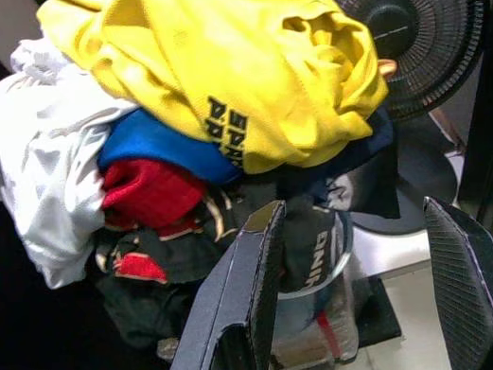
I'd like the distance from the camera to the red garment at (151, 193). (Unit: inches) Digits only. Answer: 11.3
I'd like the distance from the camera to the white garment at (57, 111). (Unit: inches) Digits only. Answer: 12.2
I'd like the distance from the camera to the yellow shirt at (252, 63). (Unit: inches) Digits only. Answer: 11.8
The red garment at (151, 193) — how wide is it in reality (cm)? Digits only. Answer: 7.5
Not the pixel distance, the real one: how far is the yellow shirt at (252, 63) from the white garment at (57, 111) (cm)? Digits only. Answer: 16.3
